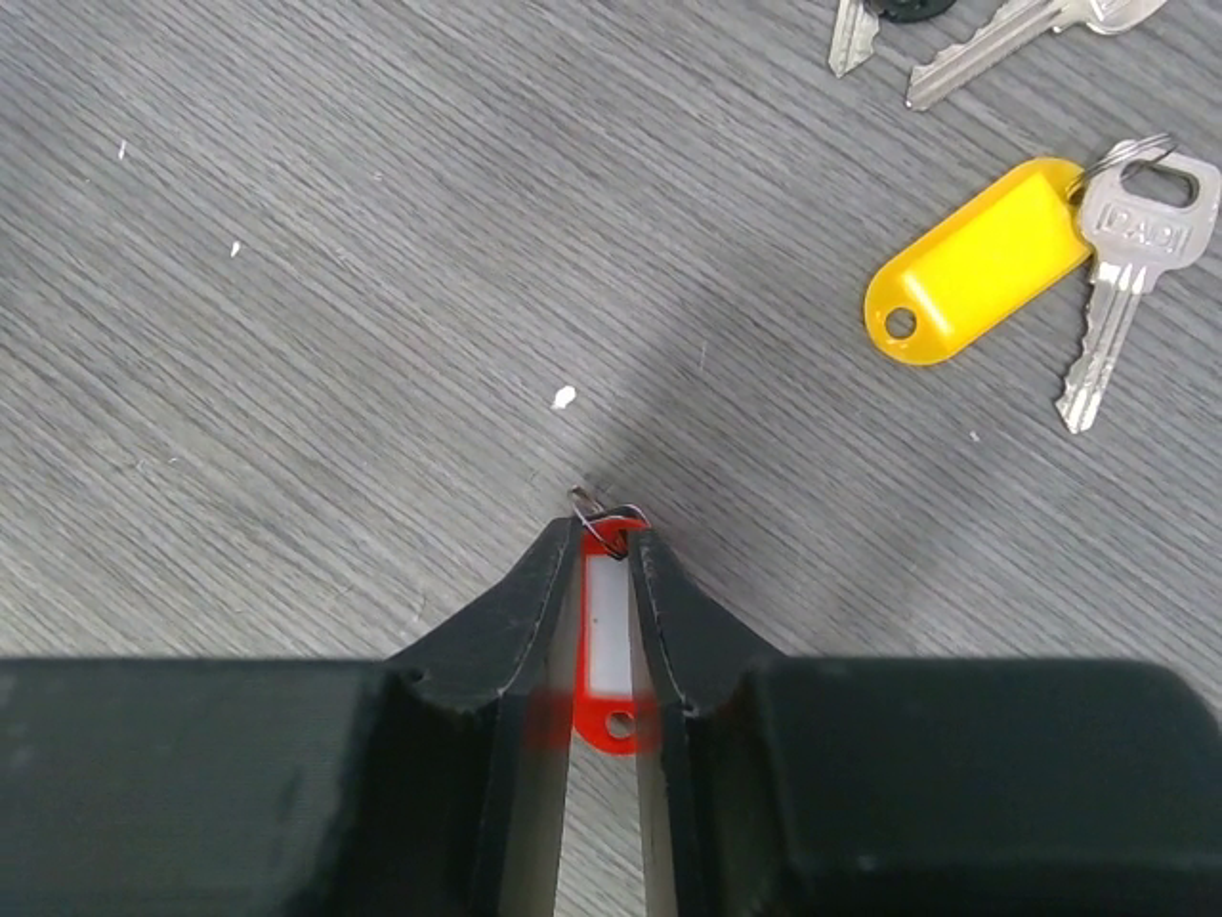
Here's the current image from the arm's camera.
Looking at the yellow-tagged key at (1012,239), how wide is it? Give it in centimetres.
I'd put it at 2.1 cm.

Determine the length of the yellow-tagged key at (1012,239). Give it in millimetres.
About 43 mm, I think.

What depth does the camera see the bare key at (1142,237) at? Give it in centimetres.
It's roughly 13.5 cm from the lens.

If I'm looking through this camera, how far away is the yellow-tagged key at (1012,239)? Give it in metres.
The depth is 0.138 m.

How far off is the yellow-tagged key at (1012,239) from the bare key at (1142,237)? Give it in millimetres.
~23 mm

